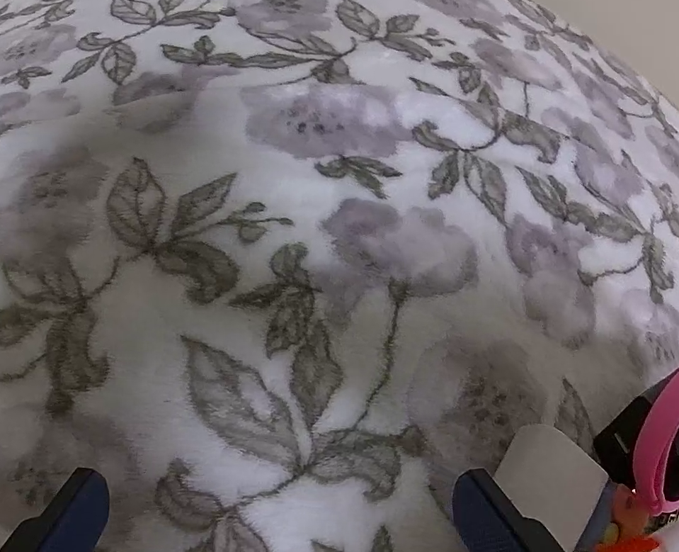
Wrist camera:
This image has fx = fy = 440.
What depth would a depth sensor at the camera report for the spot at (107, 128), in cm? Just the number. 17.9
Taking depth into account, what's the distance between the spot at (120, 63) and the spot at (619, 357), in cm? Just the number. 30.6
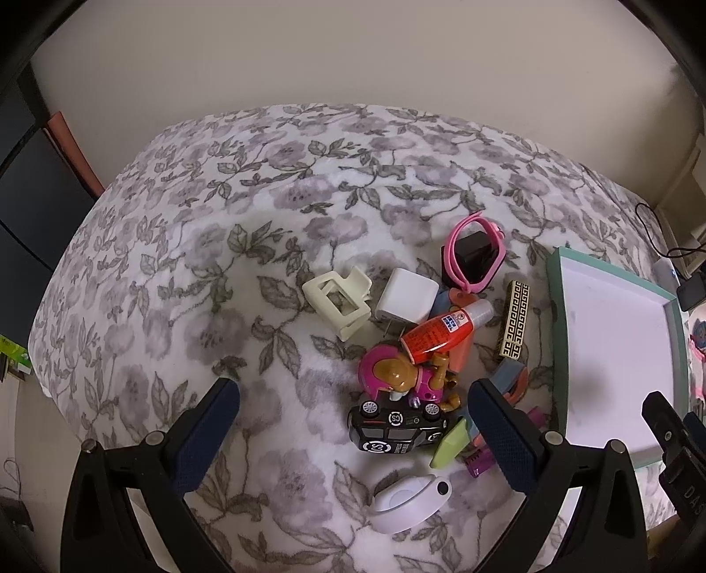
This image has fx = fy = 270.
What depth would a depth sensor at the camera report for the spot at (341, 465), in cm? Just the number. 18.5
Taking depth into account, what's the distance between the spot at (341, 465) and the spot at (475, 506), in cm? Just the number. 12.0
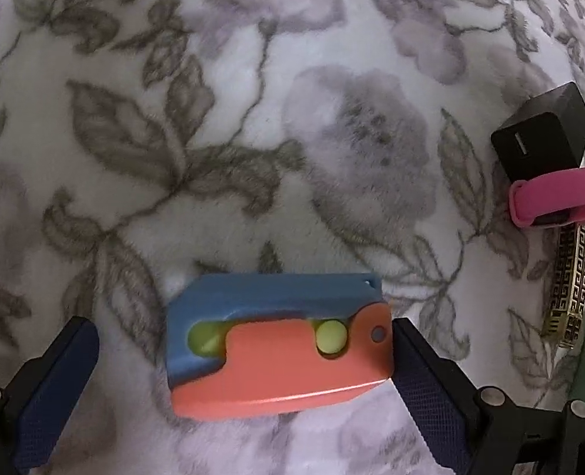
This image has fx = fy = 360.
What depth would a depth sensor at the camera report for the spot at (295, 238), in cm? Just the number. 12.9
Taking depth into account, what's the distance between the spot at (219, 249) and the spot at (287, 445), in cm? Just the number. 7.9
